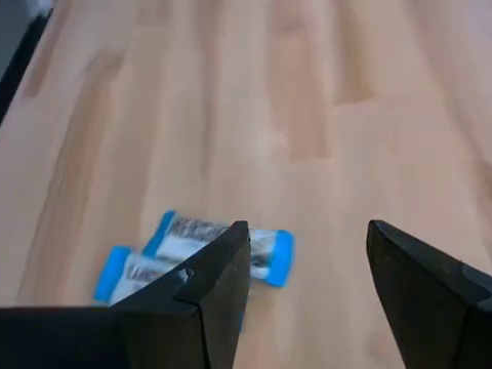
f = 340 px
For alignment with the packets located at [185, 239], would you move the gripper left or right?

left

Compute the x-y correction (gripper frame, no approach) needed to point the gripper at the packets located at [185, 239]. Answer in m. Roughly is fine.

left 0.07 metres, down 0.05 metres

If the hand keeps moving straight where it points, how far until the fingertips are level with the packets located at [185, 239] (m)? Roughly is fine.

0.09 metres

